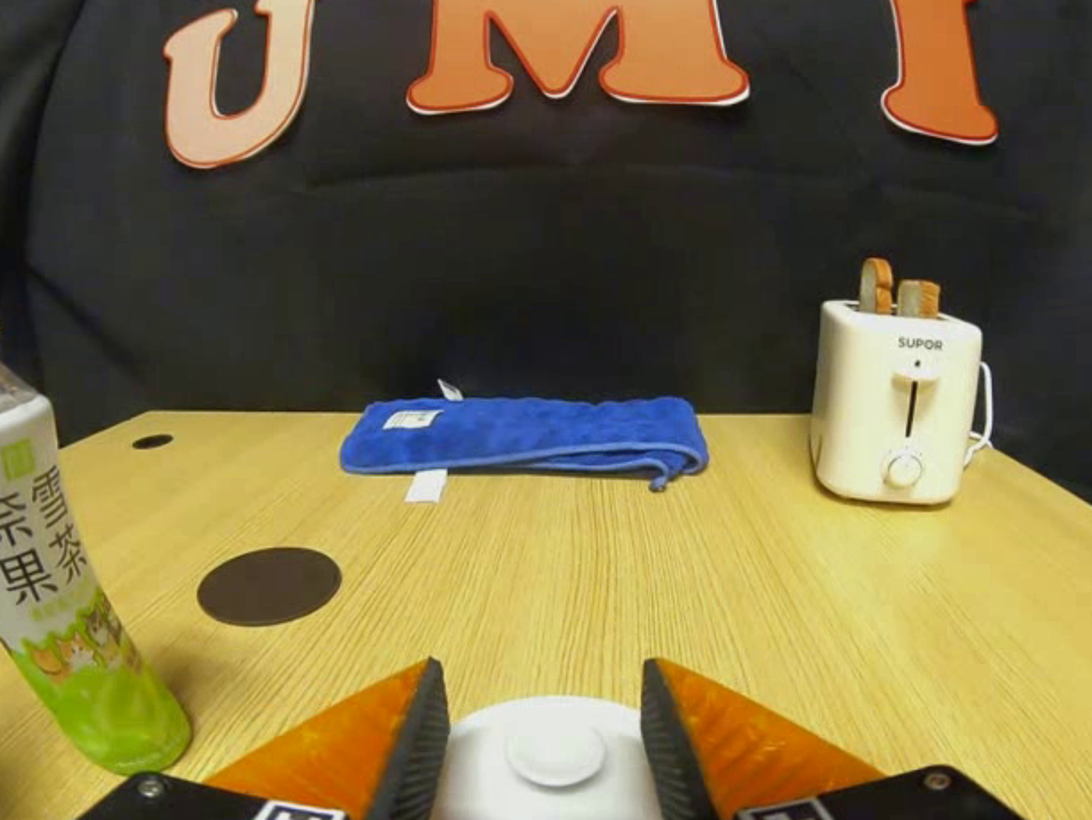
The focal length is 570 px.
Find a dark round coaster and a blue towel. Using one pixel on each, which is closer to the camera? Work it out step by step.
Dark round coaster: at (265, 588), depth ≈ 33.4 cm
Blue towel: at (416, 435), depth ≈ 60.5 cm
Depths: 33.4 < 60.5
Closer: dark round coaster
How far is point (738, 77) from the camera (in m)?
0.53
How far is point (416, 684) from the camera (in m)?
0.13
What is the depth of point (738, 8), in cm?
48.5
